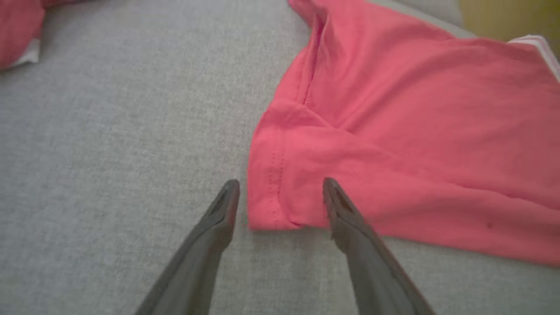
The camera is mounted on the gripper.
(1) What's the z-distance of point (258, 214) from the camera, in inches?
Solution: 4.2 in, roughly.
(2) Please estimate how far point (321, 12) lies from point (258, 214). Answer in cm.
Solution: I'd say 19.5 cm.
